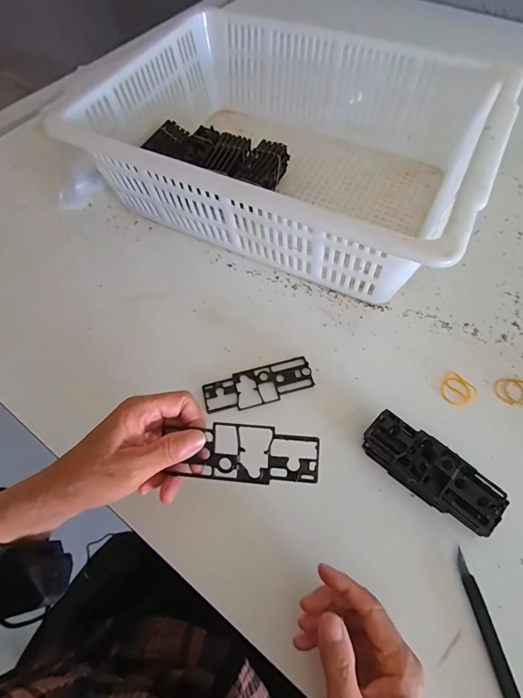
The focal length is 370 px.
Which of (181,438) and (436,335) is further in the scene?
(436,335)

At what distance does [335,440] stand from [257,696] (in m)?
0.253

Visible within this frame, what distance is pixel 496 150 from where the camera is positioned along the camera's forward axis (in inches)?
15.24

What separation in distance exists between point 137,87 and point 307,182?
0.276m

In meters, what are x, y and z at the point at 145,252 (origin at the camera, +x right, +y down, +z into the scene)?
(-0.163, -0.136, 0.517)

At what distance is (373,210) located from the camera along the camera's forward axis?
1.740ft

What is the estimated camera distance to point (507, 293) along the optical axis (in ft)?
1.517

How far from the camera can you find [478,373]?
409 mm

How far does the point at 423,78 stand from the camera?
1.684ft

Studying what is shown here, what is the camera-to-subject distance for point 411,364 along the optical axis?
419mm

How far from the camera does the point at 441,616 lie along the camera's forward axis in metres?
0.305

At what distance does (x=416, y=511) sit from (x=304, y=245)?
0.293m

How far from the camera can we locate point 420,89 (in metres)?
0.523

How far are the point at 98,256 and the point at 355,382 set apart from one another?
37.7 cm

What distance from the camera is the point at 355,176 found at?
566 millimetres

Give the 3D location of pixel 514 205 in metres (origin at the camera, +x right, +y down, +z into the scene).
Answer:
(0.370, -0.211, 0.538)

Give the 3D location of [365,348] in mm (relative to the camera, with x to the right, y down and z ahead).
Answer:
(121, 0, 428)

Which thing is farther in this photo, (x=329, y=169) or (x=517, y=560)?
(x=329, y=169)

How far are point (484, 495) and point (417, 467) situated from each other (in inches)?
2.22

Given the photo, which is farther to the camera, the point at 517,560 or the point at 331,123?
the point at 331,123

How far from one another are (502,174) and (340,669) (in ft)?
2.206

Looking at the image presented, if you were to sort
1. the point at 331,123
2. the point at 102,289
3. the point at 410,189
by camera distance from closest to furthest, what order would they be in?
the point at 102,289, the point at 410,189, the point at 331,123

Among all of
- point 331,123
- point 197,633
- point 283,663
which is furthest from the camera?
point 331,123
